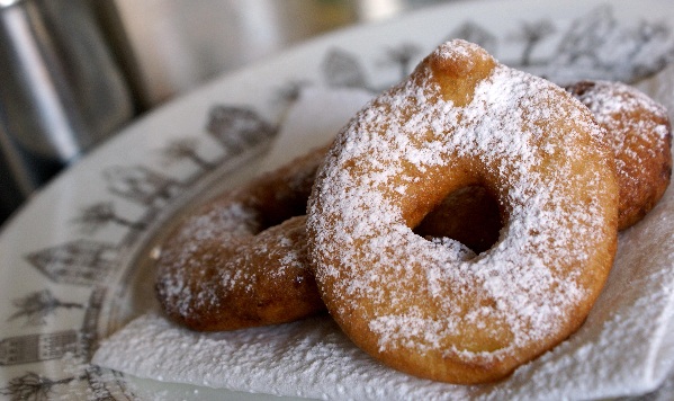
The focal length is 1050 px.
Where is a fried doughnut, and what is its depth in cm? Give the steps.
Pixel: (446, 277)
Edges: (402, 368), (523, 74)
Size in the image = √((523 - 402)² + (368 - 74)²) = 318 px
True size ≈ 8.2 cm
Depth = focal length · true size / size in the image = 1050 · 8.2 / 318 = 27.1 cm
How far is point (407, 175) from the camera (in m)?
0.280
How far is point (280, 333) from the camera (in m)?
0.303
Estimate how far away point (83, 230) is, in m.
0.383
